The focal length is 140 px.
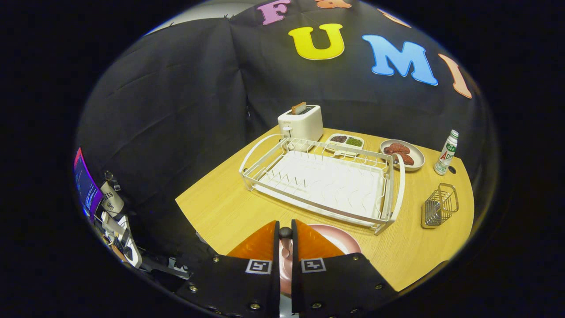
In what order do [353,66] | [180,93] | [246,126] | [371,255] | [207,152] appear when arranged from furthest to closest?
1. [246,126]
2. [207,152]
3. [180,93]
4. [353,66]
5. [371,255]

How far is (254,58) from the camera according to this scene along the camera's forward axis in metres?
0.694

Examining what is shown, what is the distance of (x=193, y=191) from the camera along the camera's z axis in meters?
0.488

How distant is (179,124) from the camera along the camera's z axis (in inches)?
25.51

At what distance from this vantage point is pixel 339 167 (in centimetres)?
45.9

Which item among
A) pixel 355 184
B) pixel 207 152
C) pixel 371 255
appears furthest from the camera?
pixel 207 152

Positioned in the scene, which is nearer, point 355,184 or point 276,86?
point 355,184

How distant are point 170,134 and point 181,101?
9.06 inches

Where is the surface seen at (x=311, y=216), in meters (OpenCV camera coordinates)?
(0.061, 0.145, 0.334)

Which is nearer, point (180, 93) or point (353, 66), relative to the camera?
point (353, 66)

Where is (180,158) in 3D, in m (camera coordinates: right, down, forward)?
(-0.657, -0.046, 0.714)

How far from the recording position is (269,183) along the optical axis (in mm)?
452

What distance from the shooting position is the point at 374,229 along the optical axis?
0.867ft

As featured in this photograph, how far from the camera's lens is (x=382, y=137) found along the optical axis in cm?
64.7

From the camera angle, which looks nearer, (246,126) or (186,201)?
(186,201)

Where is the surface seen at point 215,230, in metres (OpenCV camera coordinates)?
(-0.200, 0.208, 0.327)

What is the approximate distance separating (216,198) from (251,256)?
42.3cm

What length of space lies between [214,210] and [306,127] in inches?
18.41

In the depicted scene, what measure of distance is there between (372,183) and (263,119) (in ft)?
2.914

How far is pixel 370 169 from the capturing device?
0.401 m

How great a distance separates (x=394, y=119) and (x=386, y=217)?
24.07 inches

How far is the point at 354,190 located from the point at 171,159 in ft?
3.089

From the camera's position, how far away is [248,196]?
42.5cm
